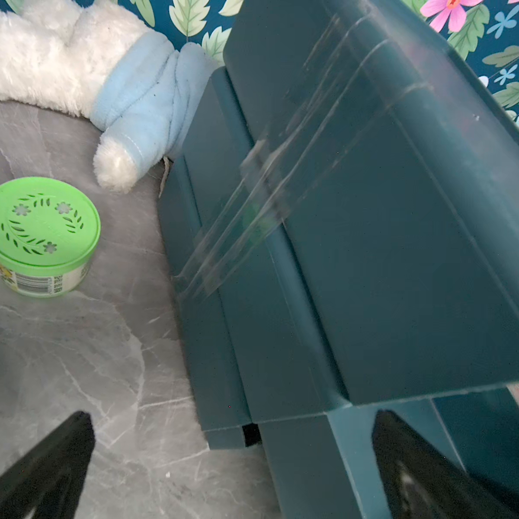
Query: what correction lines the end effector up with the green lid at pixel [37, 215]? horizontal and vertical
(a) 134 mm to the right and 27 mm down
(b) 134 mm to the left and 27 mm down
(c) 134 mm to the right and 27 mm up
(d) 134 mm to the left and 27 mm up
Result: d
Query: what correction lines the end effector up with the light blue garment at pixel [150, 94]? horizontal and vertical
(a) 79 mm to the left and 96 mm up
(b) 79 mm to the right and 96 mm up
(c) 79 mm to the right and 96 mm down
(d) 79 mm to the left and 96 mm down
Result: a
Query: what correction lines the end effector up with the white plush toy at pixel [66, 58]? horizontal and vertical
(a) 151 mm to the right and 123 mm down
(b) 151 mm to the left and 123 mm up
(c) 151 mm to the right and 123 mm up
(d) 151 mm to the left and 123 mm down
Result: b
Query: Forward gap along the gripper's axis between gripper tips and the light blue garment at pixel [150, 94]?
(a) 123 mm
(b) 229 mm
(c) 66 mm
(d) 425 mm
Result: b
Query: Estimate depth: the green lid at pixel [37, 215].
(a) 124 mm
(b) 193 mm
Result: b
